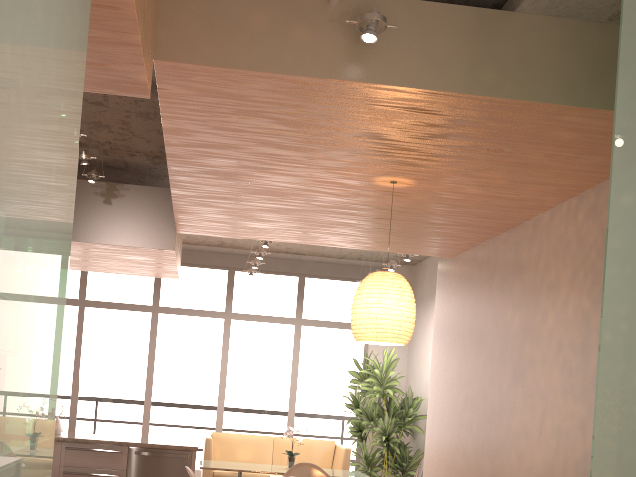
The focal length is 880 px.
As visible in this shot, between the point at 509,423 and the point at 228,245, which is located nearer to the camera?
the point at 509,423

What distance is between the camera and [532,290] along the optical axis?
20.5ft

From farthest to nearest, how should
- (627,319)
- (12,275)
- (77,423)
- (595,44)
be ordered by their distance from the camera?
(77,423)
(595,44)
(627,319)
(12,275)

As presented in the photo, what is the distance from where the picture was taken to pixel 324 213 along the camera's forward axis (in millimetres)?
6786

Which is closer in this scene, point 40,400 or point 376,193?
point 40,400

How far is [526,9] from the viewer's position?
13.6ft

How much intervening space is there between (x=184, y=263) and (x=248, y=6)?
8.67m

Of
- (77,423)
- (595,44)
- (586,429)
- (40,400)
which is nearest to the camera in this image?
(40,400)

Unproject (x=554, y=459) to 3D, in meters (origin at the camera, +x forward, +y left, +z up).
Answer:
(5.49, -1.50, -1.40)

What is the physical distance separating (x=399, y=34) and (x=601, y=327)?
1.78 m

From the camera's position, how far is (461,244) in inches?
302

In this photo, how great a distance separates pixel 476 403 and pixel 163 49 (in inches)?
171

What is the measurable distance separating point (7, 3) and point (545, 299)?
17.0 feet

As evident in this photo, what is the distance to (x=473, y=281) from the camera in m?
7.62

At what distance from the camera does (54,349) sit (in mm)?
1774

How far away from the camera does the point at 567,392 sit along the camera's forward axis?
17.8ft

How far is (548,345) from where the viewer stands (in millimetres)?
5837

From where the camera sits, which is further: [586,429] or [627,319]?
[586,429]

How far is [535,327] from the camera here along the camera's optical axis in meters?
6.10

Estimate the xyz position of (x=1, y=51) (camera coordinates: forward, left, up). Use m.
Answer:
(1.22, 0.43, 0.25)

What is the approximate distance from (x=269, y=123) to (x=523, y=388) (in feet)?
9.15

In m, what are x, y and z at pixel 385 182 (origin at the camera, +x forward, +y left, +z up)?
(5.73, -0.43, 0.35)

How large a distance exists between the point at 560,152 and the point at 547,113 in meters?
0.63
